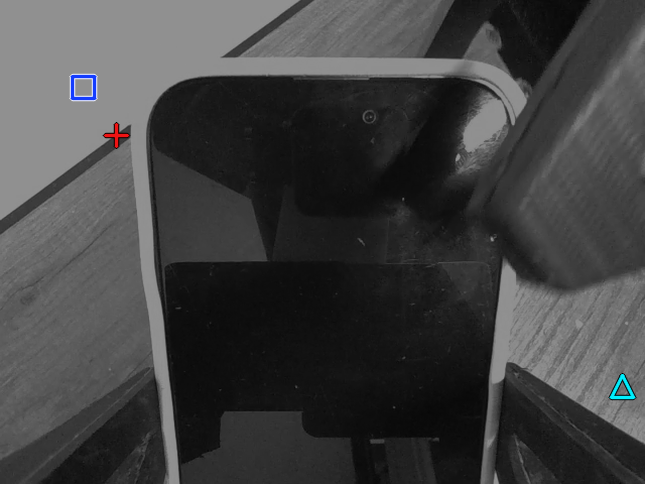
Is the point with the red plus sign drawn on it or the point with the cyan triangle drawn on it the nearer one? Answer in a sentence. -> Pretty sure it's the point with the cyan triangle drawn on it.
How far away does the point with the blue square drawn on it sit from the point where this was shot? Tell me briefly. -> Approximately 42.8 centimetres.
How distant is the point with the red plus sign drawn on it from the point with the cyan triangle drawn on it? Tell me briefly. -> Approximately 56.4 centimetres.
